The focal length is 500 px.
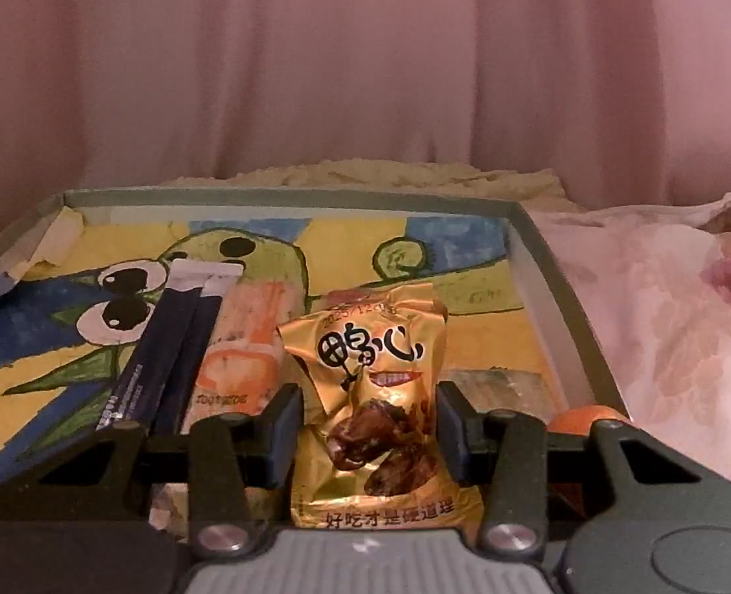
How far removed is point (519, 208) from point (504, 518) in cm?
27.5

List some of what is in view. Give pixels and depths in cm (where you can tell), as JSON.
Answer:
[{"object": "pink curtain", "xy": [332, 2], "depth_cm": 35.8}, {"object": "orange", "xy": [586, 416]}, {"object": "orange-and-white wrapped bar", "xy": [242, 346], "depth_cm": 19.4}, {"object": "flowered bedcover", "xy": [728, 319], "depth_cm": 24.8}, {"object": "gold snack packet", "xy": [375, 400], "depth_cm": 13.9}]

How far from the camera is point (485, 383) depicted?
16.9 cm

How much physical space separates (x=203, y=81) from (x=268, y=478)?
40.1 cm

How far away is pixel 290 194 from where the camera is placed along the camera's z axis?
1.087ft

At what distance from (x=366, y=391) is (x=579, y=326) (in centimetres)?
12.3

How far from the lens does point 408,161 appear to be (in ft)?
1.531

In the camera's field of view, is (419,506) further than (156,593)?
Yes

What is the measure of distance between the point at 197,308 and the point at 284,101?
253 millimetres

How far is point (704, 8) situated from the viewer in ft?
0.817

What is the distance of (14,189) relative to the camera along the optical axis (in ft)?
1.212

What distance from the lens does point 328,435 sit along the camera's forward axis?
0.137m

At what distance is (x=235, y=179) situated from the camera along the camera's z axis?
0.429m

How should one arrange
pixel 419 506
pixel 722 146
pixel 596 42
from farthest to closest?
pixel 596 42, pixel 722 146, pixel 419 506

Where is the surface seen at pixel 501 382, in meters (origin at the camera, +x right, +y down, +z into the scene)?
(0.049, 0.031, 0.172)

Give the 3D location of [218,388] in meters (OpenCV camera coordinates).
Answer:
(-0.054, 0.034, 0.174)

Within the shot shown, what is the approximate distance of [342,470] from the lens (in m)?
0.135
